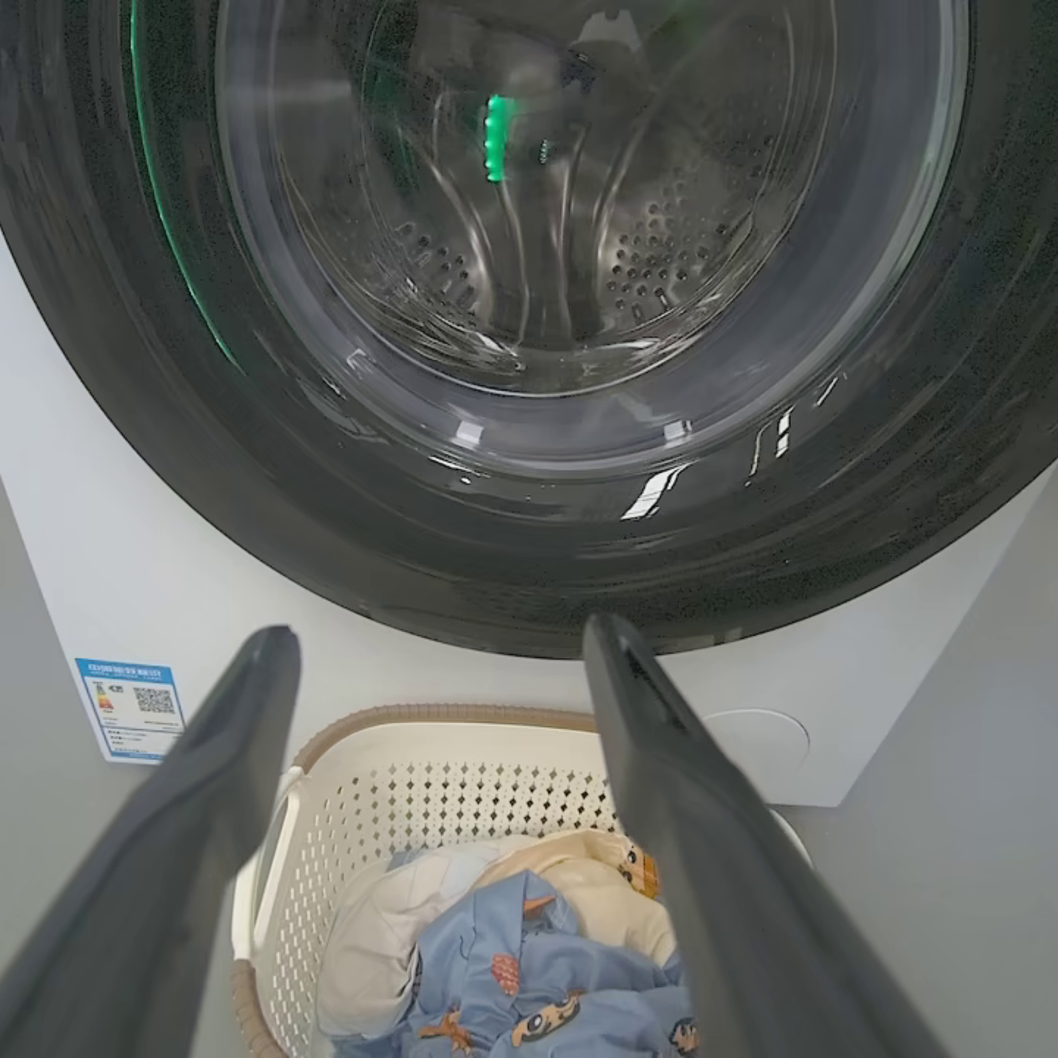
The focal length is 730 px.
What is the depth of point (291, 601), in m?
0.449
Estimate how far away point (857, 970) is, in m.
0.060
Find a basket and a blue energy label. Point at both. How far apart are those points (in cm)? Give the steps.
Basket: at (435, 794), depth ≈ 50.2 cm
Blue energy label: at (128, 707), depth ≈ 51.2 cm
Gap across the image ≈ 22.3 cm
Depth gap = 51.2 − 50.2 = 1.0 cm
Total distance = √(gap across the image² + depth gap²) = √(22.3² + 1.0²) = 22.3 cm
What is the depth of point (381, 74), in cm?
32.5
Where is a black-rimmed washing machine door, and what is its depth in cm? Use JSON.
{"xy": [995, 366], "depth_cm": 30.8}
